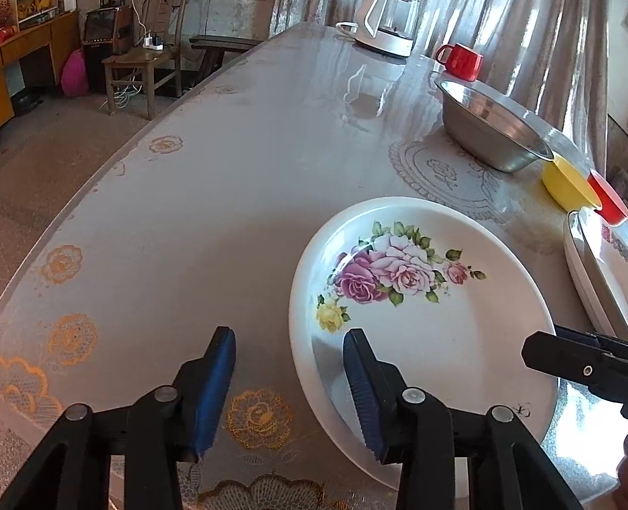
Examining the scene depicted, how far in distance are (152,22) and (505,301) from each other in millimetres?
2404

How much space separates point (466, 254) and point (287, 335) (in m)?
0.120

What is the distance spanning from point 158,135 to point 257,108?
0.098 m

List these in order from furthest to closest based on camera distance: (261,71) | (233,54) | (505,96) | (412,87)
(233,54)
(505,96)
(412,87)
(261,71)

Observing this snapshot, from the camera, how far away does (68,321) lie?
0.356ft

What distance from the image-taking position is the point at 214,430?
0.075 metres

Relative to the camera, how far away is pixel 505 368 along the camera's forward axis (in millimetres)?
137

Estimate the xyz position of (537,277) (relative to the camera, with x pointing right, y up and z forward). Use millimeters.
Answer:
(185, -18, 206)

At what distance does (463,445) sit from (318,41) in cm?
66.1

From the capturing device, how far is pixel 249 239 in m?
0.164

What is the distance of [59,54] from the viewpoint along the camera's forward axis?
139.9 cm

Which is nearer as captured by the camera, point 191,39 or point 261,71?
point 261,71

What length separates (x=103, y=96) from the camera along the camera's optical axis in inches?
67.32

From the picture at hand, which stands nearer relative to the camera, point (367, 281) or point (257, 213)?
point (367, 281)

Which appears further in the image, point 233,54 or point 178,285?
point 233,54

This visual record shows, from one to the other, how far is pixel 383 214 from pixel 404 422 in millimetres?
112

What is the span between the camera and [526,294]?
15.3cm

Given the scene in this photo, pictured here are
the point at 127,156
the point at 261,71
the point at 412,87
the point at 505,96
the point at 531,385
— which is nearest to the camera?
the point at 531,385

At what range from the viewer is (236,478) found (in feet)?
0.301

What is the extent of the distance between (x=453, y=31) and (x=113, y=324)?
2047mm

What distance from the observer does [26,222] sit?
94.4cm

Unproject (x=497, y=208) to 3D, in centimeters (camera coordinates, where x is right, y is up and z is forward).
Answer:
(17.3, 4.3, 25.2)

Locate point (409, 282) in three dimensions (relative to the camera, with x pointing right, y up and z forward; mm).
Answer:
(51, -14, 160)
